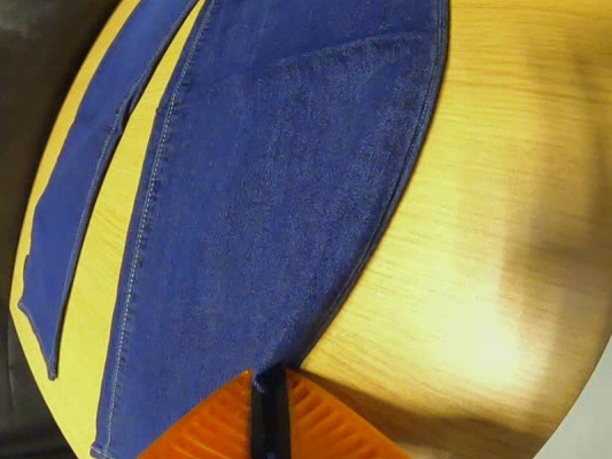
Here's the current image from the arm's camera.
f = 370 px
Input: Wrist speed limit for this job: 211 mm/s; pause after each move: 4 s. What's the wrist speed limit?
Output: The wrist speed limit is 211 mm/s.
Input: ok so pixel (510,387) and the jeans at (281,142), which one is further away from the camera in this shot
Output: the jeans at (281,142)
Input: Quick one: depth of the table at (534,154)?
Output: about 10 cm
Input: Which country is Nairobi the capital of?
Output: Nairobi is the capital of Kenya.
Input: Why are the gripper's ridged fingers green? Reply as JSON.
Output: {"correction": "The gripper's ridged fingers are orange, not green."}
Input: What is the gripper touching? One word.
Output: Jeans
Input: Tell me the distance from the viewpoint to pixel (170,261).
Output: about 19 cm
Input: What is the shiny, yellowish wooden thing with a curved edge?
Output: A wooden table
